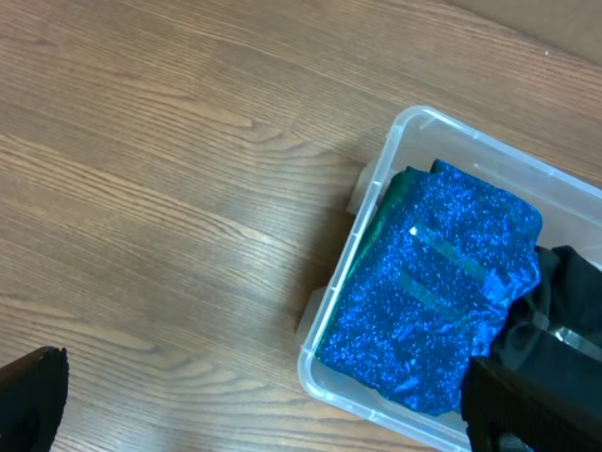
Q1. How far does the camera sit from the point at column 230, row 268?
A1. It's 46.8 centimetres away.

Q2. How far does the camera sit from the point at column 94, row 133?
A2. It's 45.7 centimetres away.

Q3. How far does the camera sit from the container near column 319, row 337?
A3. It's 34.7 centimetres away.

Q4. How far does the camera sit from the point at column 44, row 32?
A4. It's 46.0 centimetres away.

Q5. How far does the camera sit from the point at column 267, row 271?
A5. It's 47.6 centimetres away.

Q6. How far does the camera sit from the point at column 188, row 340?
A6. It's 45.1 centimetres away.

